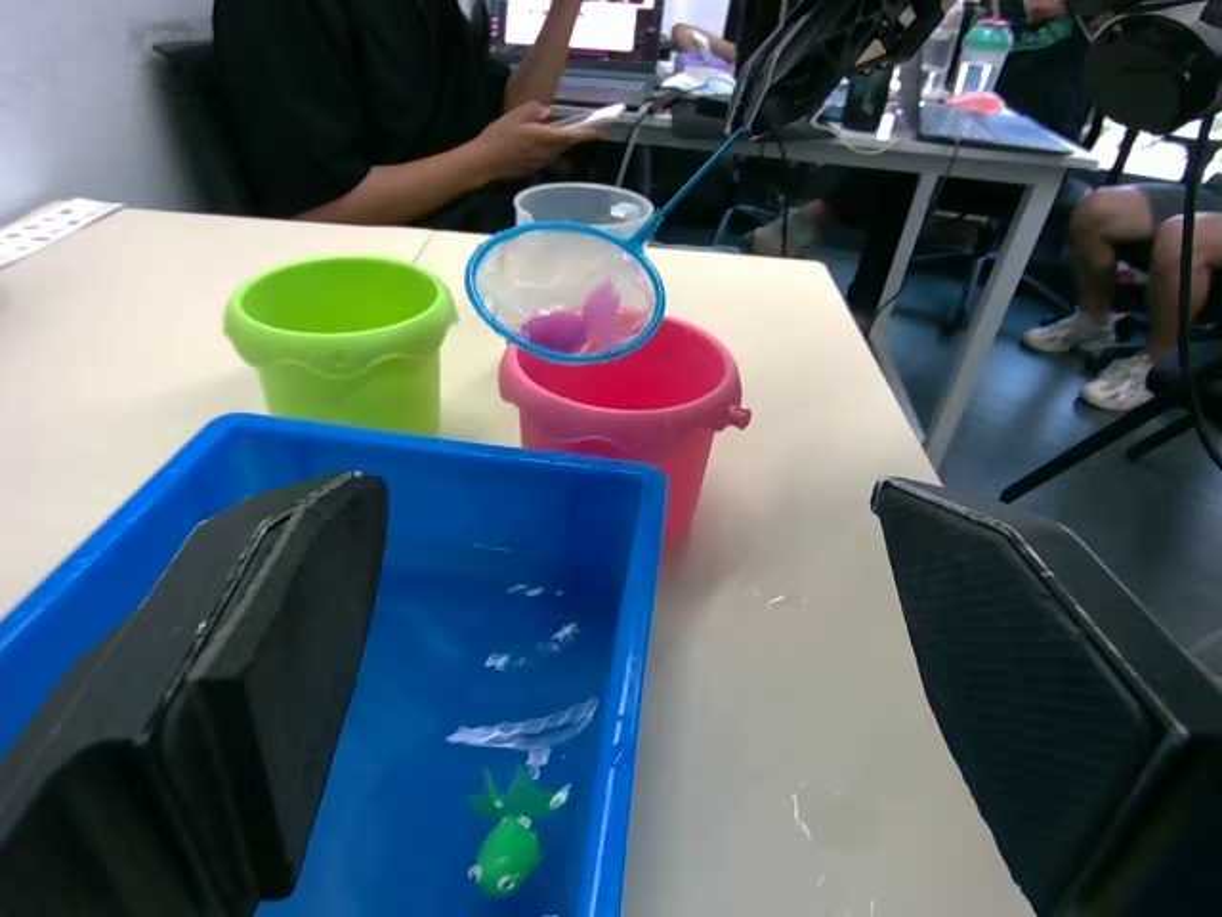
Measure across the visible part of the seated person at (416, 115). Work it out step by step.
True size: about 39.2 cm
Edges: (228, 115), (547, 115)
Size in pixels = 547 - 228 = 319 px
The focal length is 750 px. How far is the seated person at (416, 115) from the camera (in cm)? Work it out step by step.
Depth = focal length * true size / size in pixels = 750 * 39.2 / 319 = 92.2 cm
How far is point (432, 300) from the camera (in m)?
0.447
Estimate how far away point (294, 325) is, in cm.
44.4
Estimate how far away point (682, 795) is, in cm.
27.6
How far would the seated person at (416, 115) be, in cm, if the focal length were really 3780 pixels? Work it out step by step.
Depth = focal length * true size / size in pixels = 3780 * 39.2 / 319 = 464.5 cm
